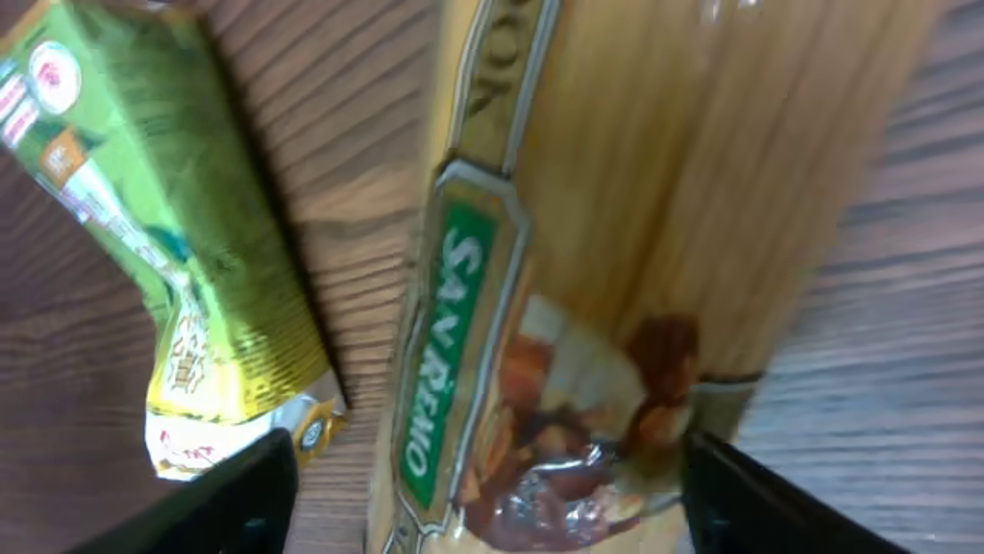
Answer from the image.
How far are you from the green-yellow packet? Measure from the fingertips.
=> The green-yellow packet is 11.5 cm away.
